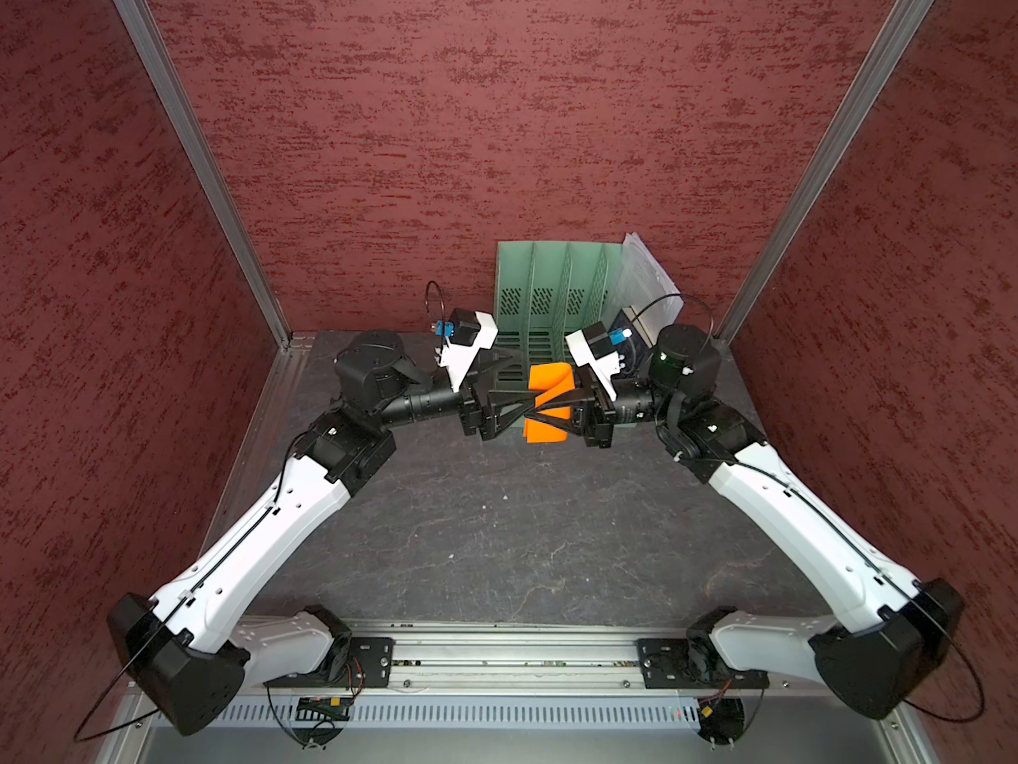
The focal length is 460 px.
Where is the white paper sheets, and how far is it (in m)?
(646, 288), 0.985 m
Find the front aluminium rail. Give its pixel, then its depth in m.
(434, 661), 0.770 m
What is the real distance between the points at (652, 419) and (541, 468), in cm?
45.1
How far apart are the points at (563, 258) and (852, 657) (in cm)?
86.0
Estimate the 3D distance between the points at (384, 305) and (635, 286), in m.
0.615
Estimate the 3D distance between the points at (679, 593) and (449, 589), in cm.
41.5
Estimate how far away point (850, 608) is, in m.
0.417
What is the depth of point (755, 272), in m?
1.083
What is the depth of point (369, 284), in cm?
114.8
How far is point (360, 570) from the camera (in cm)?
85.0
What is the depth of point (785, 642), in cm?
52.3
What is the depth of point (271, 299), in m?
1.157
